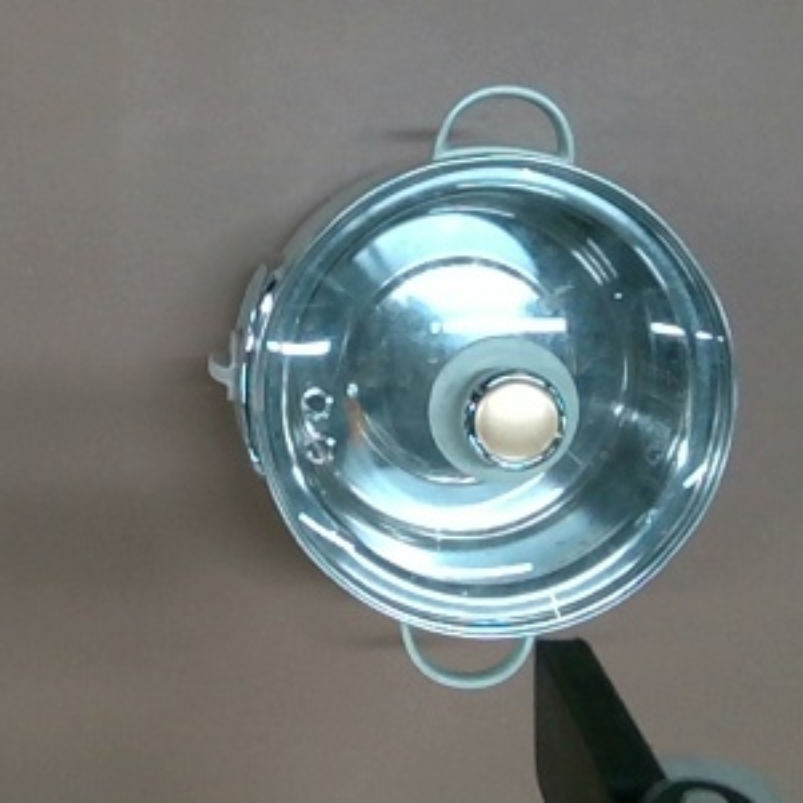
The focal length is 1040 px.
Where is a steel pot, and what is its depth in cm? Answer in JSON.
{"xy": [473, 372], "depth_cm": 47.6}
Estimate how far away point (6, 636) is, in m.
0.65
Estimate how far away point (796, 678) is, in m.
0.65
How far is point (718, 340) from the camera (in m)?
0.53
